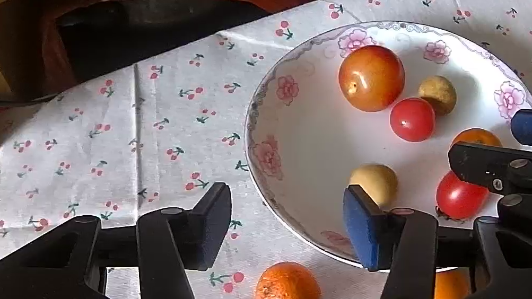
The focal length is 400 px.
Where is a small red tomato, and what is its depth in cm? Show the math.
Position in the image: (412, 115)
Edge pixels: (412, 97), (412, 141)
Apparent size = 141 − 97 = 44 px
Actual size ≈ 2.7 cm
Depth = focal length × actual size ÷ apparent size = 400 × 2.7 ÷ 44 = 24.5 cm
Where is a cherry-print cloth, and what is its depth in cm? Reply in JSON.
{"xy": [138, 140], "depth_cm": 27.5}
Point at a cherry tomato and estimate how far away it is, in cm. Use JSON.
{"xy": [460, 199], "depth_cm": 19.0}
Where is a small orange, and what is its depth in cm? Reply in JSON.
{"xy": [286, 283], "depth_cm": 17.3}
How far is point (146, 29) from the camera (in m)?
0.387
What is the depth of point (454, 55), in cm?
26.7
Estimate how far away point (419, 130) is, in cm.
23.2
